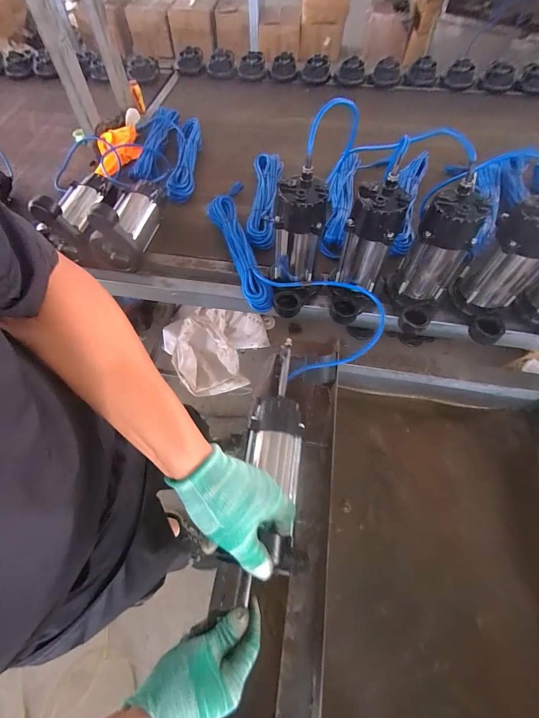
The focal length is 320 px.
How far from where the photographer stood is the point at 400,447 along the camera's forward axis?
2.266ft

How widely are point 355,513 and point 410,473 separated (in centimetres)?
14.6

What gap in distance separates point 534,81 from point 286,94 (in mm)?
838

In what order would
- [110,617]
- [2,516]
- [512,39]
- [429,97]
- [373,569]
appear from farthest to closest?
[512,39] > [429,97] > [373,569] > [110,617] > [2,516]

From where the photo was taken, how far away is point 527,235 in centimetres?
52.0

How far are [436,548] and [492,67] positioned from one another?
149.4cm

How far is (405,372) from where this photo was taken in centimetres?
64.4

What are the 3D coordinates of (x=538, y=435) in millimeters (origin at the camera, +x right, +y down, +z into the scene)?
(562, 159, 695)

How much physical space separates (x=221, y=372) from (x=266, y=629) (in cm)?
89.1

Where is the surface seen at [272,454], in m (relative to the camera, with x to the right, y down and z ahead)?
(0.005, 0.139, 0.478)

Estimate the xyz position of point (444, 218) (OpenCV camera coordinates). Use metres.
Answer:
(0.287, -0.233, 0.531)

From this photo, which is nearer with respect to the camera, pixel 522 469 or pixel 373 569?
pixel 373 569

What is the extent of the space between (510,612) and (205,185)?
124.3 centimetres

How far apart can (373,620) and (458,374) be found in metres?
0.462

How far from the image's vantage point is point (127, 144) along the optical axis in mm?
896

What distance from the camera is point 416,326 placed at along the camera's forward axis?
0.643 metres

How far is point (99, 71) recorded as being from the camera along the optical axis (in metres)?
1.211

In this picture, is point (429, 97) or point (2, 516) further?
point (429, 97)

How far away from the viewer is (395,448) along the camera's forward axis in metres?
0.690

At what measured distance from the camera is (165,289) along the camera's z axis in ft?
2.420

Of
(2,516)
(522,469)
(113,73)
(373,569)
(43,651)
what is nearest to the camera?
(2,516)

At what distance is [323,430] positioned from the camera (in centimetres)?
57.7

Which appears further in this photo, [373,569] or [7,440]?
[373,569]
